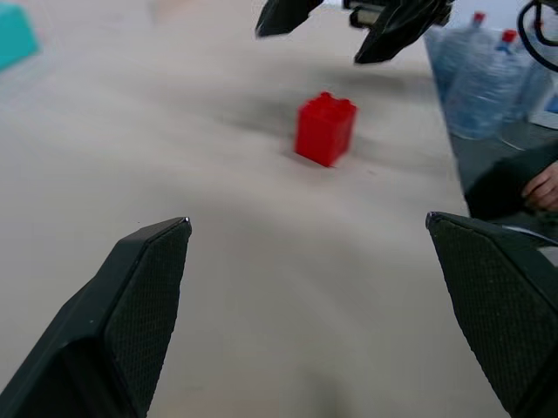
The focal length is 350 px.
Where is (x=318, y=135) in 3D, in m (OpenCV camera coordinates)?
(0.027, -0.051, 0.236)

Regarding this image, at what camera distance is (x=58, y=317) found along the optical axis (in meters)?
0.061

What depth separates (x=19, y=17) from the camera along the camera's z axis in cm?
34.1

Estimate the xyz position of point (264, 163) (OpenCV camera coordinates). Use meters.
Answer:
(-0.010, -0.033, 0.244)

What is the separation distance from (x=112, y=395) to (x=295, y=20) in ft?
0.781

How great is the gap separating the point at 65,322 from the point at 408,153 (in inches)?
10.05

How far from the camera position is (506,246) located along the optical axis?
0.072 meters

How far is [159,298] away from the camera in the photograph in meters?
0.075

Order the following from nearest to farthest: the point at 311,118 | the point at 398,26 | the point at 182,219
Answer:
the point at 182,219, the point at 398,26, the point at 311,118

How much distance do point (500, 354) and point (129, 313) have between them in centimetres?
7.3

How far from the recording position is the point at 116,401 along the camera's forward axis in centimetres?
6.1

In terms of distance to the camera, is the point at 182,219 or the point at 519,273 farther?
the point at 182,219

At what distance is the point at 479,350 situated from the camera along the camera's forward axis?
0.247 feet

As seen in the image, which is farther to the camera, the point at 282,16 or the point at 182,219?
the point at 282,16

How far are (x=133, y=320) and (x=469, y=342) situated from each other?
0.074 m

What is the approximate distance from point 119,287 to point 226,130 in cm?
22.1

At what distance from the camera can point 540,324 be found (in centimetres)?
6.0

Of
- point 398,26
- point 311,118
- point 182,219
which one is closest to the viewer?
point 182,219

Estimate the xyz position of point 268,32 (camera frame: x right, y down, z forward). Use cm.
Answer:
(-0.7, -11.4, 21.9)

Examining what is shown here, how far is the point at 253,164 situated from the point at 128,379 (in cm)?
19.1

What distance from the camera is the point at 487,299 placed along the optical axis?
73 mm

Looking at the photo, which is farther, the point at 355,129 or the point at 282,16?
the point at 355,129

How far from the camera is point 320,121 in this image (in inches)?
9.04
